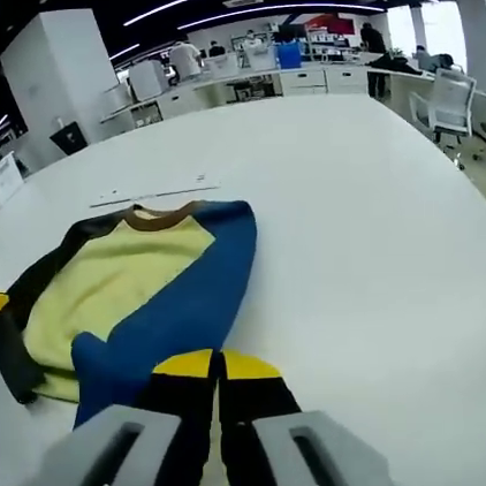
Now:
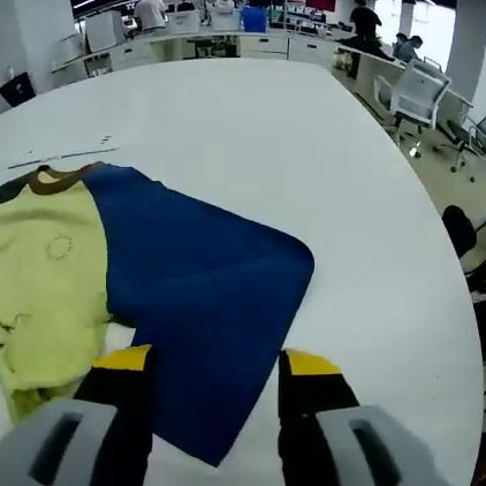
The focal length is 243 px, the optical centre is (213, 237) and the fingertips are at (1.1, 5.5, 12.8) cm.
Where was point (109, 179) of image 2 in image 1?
[220, 213]
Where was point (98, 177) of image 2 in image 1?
[208, 213]
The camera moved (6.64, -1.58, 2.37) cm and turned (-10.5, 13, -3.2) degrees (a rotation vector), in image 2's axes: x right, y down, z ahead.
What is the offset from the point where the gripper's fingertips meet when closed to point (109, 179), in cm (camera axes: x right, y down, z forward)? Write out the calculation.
Match in image 1: (220, 213)
Lens distortion: too large to triangulate
Depth by eye ~ 26.1 cm
Right of the camera ~ -12.1 cm
Down from the camera ~ -6.8 cm
Offset = (right, down, depth) - fingertips = (-12.1, -6.8, 26.1) - (1.1, 5.5, 12.8) = (-13.2, -12.3, 13.3) cm
Between the fingers? no
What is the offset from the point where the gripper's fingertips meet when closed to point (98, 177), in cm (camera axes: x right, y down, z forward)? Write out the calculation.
Match in image 1: (208, 213)
Lens distortion: too large to triangulate
Depth by eye ~ 26.3 cm
Right of the camera ~ -13.9 cm
Down from the camera ~ -7.2 cm
Offset = (right, down, depth) - fingertips = (-13.9, -7.2, 26.3) - (1.1, 5.5, 12.8) = (-15.0, -12.7, 13.5) cm
Between the fingers? no
